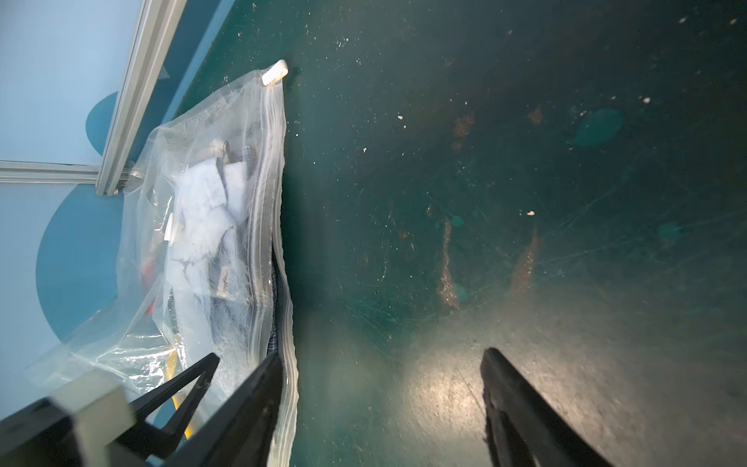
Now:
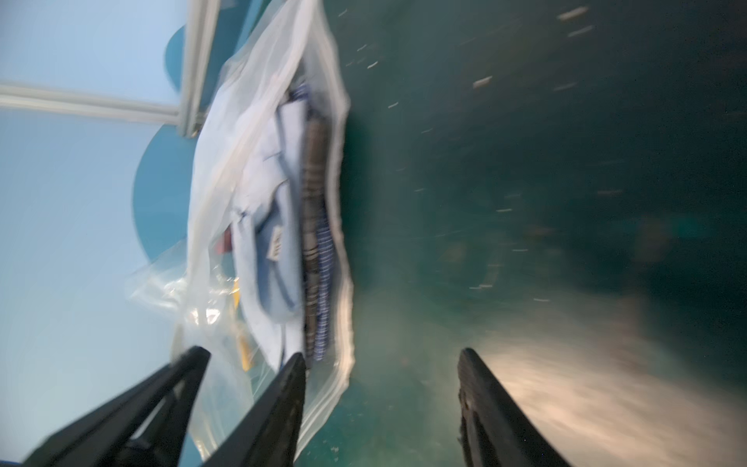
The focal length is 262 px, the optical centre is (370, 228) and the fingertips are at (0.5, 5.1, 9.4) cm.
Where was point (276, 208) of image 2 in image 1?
[224, 251]
